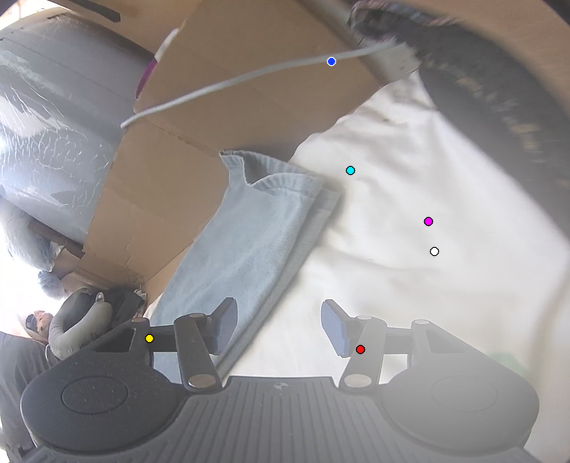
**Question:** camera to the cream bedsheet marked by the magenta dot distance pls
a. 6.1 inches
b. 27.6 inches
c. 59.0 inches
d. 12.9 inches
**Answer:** a. 6.1 inches

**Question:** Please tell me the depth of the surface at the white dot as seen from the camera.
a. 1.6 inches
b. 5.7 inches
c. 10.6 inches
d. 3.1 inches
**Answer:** b. 5.7 inches

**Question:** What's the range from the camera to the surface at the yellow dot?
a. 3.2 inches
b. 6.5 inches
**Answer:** a. 3.2 inches

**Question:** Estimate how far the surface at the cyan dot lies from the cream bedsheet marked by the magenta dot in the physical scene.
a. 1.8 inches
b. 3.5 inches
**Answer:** b. 3.5 inches

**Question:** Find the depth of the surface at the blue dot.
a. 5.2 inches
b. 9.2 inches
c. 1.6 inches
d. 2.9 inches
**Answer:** b. 9.2 inches

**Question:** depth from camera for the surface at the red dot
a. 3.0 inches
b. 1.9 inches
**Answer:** a. 3.0 inches

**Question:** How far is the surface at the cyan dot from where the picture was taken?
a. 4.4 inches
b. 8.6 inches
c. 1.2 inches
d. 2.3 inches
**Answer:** b. 8.6 inches

